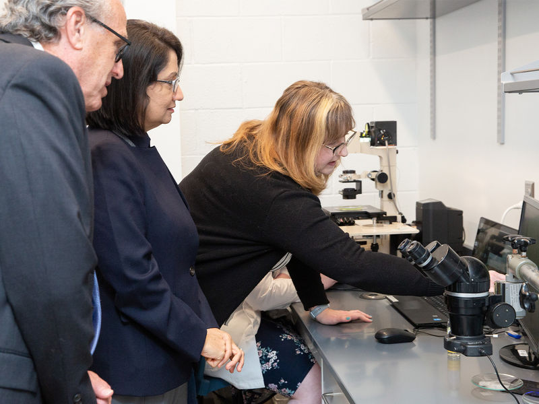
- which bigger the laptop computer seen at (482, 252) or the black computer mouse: the laptop computer
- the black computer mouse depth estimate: 7 ft
